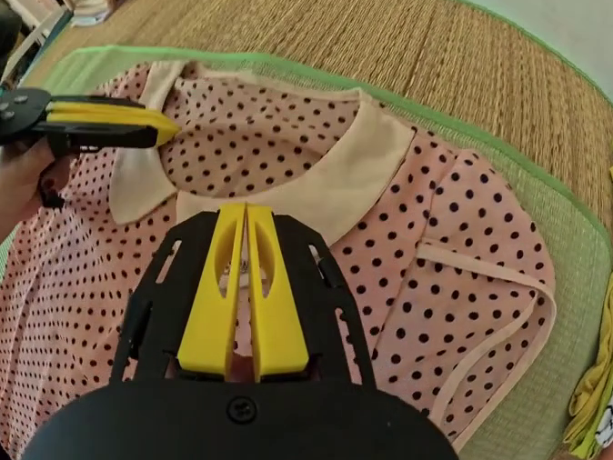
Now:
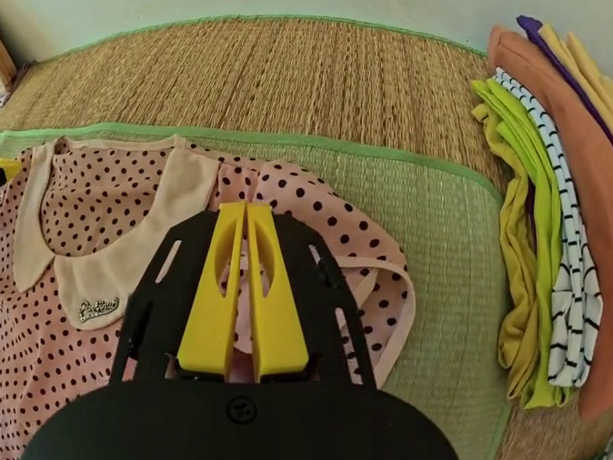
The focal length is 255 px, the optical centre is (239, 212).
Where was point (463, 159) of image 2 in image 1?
[599, 213]
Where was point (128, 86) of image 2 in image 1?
[283, 20]
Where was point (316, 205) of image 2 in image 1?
[508, 216]
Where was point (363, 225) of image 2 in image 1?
[537, 246]
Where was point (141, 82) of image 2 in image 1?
[299, 18]
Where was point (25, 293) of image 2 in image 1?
[124, 226]
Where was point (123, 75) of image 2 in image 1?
[271, 6]
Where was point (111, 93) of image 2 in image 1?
[257, 22]
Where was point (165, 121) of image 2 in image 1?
[336, 69]
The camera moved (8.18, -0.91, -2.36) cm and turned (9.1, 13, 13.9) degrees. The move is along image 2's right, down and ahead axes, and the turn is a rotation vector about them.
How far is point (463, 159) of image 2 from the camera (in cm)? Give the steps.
Match in image 1: (599, 213)
Lens distortion: too large to triangulate
Depth by eye ≈ 15.9 cm
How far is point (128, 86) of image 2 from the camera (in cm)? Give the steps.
Match in image 1: (283, 20)
Lens distortion: too large to triangulate
Depth by eye ≈ 27.1 cm
